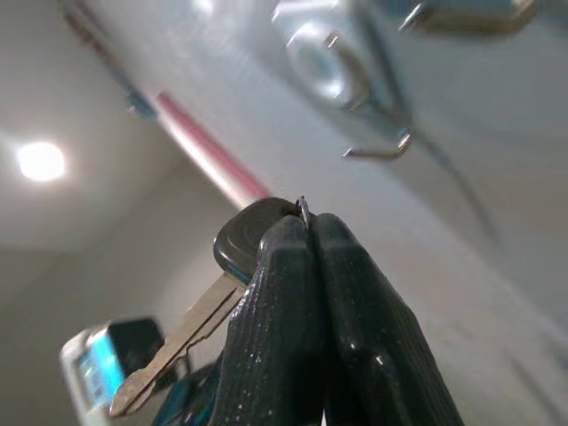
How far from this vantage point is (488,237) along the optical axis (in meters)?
0.13

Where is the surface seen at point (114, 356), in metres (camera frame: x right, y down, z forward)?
(-0.083, 0.071, 0.173)

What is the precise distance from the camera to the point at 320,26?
4.27 inches

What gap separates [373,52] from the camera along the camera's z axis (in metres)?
0.10

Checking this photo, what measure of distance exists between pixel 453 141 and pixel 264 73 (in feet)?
0.38

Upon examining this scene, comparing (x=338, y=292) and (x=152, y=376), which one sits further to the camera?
(x=152, y=376)

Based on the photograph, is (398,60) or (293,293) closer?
(293,293)

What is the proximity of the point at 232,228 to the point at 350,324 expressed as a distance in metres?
0.06

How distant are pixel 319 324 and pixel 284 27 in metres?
0.11

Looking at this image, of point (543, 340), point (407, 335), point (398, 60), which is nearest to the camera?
point (407, 335)

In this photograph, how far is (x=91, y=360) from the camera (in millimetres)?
174

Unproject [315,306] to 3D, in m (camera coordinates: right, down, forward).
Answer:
(0.005, 0.017, 0.063)

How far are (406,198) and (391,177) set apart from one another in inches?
0.52

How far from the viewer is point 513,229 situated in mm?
118

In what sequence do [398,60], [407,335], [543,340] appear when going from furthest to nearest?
[543,340] > [398,60] > [407,335]

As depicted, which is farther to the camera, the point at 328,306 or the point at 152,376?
the point at 152,376

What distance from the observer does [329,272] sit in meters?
0.07

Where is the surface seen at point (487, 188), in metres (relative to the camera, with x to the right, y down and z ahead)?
(0.063, -0.006, 0.112)

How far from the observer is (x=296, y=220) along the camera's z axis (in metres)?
0.09

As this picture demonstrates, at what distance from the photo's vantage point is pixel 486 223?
0.417 feet

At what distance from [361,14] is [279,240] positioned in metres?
0.07

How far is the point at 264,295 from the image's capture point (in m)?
0.06
